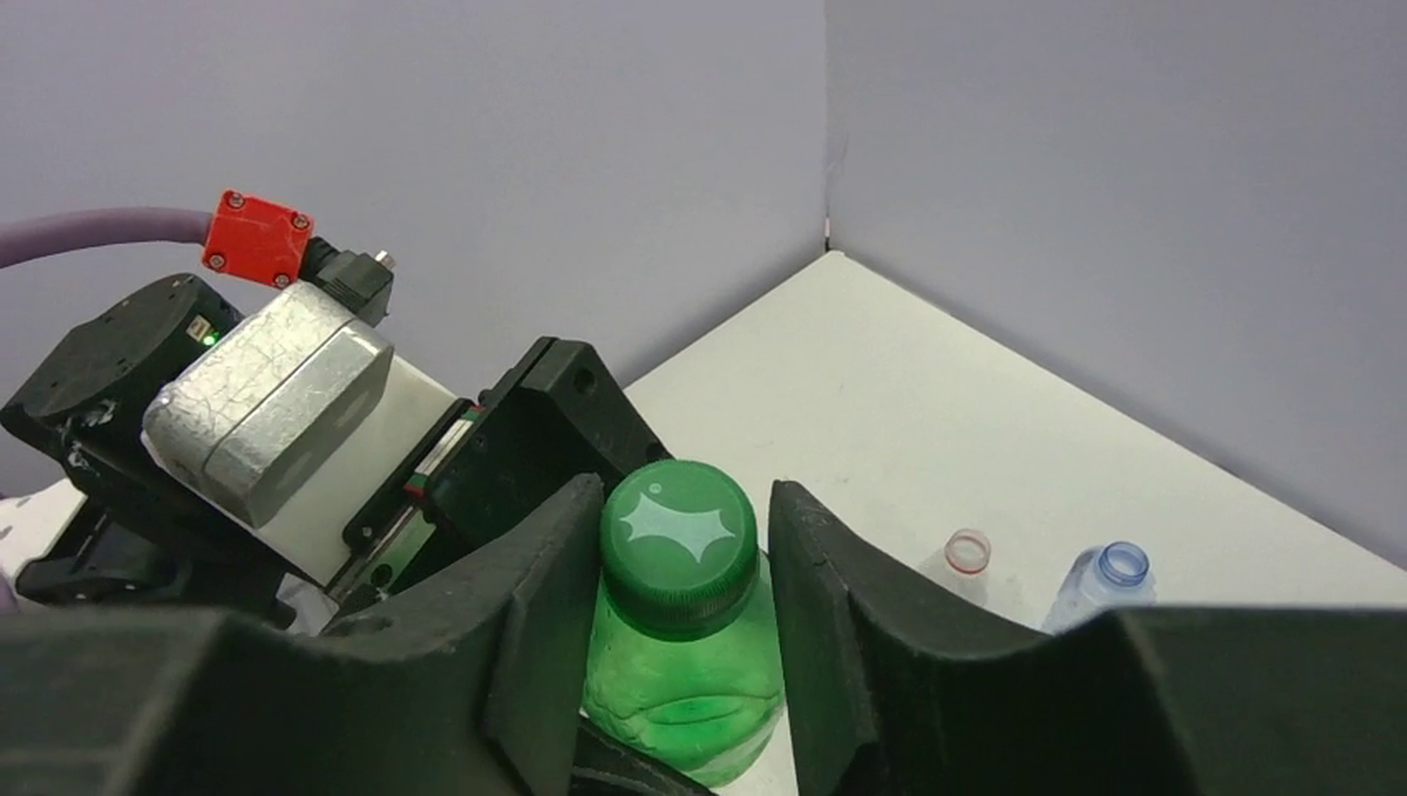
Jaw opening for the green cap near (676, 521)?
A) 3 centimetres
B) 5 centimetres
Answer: A
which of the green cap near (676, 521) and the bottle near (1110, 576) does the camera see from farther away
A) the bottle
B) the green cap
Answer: A
